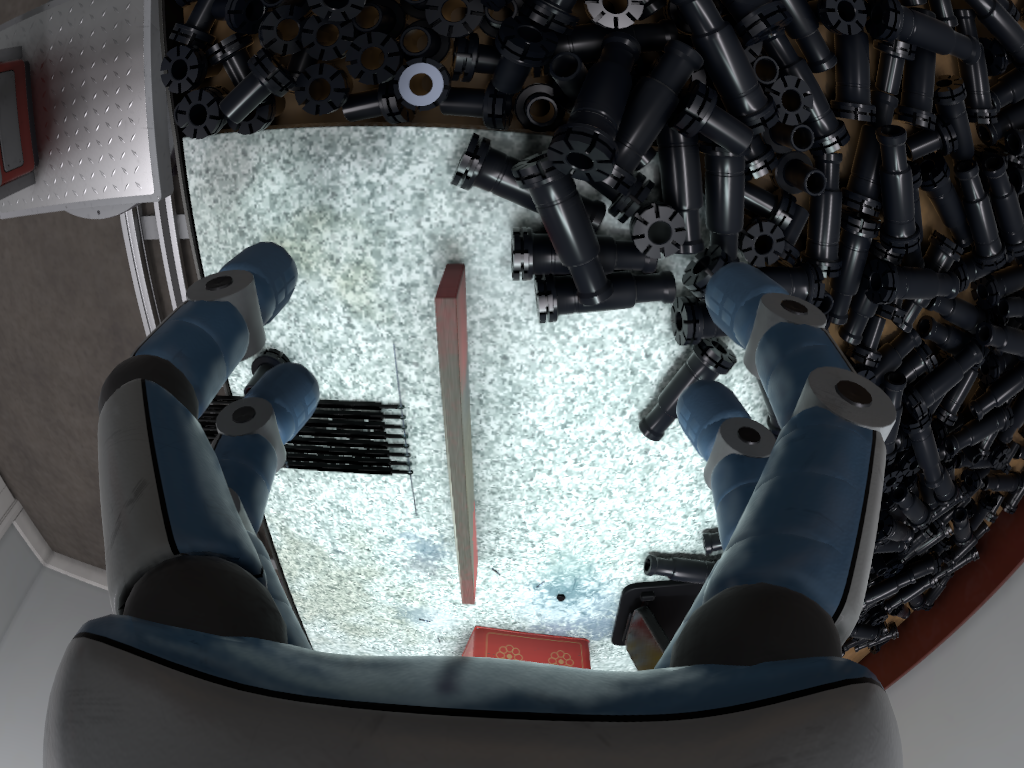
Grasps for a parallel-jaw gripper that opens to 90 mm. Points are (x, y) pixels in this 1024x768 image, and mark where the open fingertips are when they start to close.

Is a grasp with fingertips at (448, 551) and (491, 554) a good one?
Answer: No

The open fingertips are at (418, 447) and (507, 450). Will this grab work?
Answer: Yes

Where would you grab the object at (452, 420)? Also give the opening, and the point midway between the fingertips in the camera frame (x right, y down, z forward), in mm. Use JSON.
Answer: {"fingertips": [[436, 455], [488, 456]], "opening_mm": 32, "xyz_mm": [-30, 44, 309]}

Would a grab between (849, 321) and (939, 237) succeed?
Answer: Yes

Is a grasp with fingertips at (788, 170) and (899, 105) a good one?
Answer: No

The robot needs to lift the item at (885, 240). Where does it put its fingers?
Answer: [[833, 257], [929, 182]]

